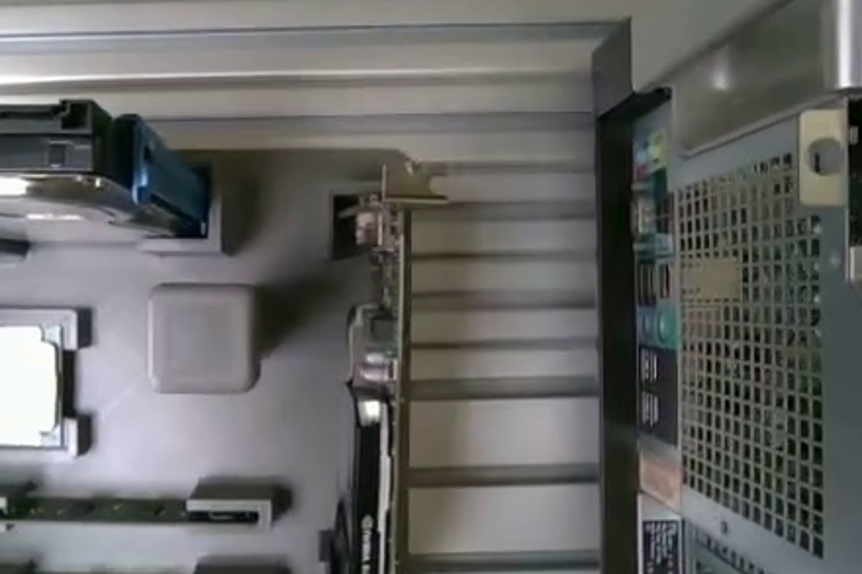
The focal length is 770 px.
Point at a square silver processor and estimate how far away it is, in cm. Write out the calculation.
Location: (12, 384)
Opposite edges: (18, 310), (18, 449)
Size in the image = 449 - 310 = 139 px
Actual size ≈ 6.0 cm
Depth = focal length × actual size / size in the image = 770 × 6.0 / 139 = 33.2 cm
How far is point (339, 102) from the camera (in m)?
0.346
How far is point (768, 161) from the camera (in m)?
0.225
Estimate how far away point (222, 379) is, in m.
0.203
